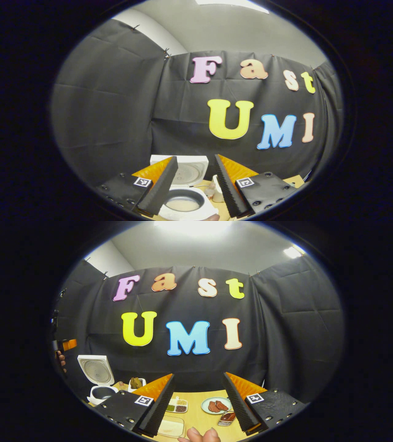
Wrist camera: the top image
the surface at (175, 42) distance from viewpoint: 1.948 m.
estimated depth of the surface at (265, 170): 0.544 m.
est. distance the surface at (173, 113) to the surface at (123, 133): 0.482 m.
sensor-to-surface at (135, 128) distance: 0.712 m.
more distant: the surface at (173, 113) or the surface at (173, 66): The surface at (173, 66).
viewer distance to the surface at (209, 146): 0.728 m.
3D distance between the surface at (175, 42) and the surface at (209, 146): 2.792 m.
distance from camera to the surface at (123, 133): 0.596 m.
